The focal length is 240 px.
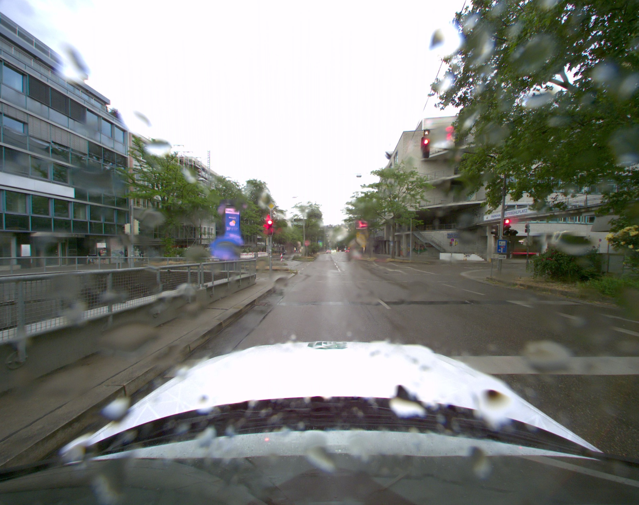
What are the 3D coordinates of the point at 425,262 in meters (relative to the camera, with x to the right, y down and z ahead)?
(13.19, 1.50, 31.04)

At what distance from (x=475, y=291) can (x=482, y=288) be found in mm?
1153

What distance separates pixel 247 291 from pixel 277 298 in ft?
4.31

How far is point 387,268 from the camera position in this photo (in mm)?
22814

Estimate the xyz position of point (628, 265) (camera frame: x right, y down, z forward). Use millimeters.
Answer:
(9075, 417, 7130)

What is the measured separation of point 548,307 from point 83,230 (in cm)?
3388

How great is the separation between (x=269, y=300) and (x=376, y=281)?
653 cm

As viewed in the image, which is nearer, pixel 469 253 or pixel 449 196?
pixel 469 253

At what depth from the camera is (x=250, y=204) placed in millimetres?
63657

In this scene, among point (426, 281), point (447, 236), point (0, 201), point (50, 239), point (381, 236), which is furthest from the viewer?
point (381, 236)

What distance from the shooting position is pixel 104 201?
82.8 ft

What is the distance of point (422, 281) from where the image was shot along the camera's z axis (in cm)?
1202

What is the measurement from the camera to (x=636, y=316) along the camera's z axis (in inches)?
218

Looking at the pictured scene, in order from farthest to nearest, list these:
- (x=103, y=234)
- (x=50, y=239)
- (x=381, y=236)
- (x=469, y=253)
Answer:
(x=381, y=236) > (x=469, y=253) > (x=103, y=234) > (x=50, y=239)

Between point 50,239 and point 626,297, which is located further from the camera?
point 50,239

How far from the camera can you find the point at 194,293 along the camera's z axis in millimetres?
5828

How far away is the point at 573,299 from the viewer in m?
7.39

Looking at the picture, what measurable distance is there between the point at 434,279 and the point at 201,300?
11.4m

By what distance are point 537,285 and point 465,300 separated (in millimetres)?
4426

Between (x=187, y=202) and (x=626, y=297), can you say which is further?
(x=187, y=202)

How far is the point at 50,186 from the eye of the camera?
20166 mm

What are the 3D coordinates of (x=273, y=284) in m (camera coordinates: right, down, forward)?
(-2.20, 1.43, 10.31)

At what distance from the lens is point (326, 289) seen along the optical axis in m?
9.94
